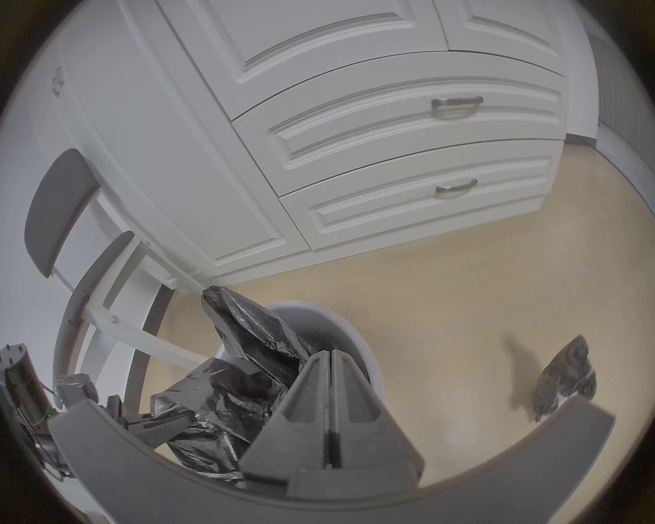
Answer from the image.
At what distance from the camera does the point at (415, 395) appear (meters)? 0.277 m
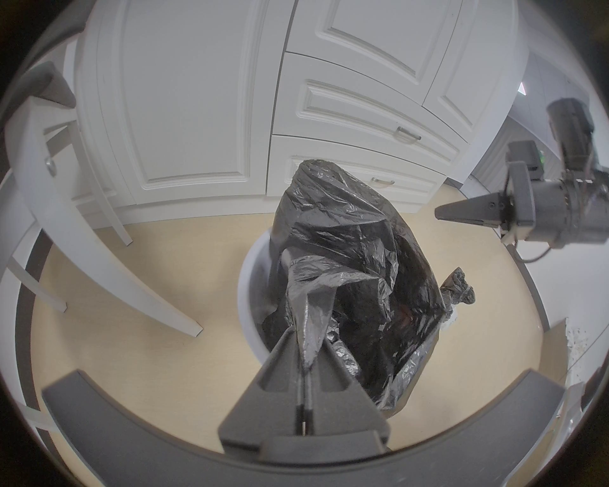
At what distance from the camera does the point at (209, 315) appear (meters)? 0.321 m
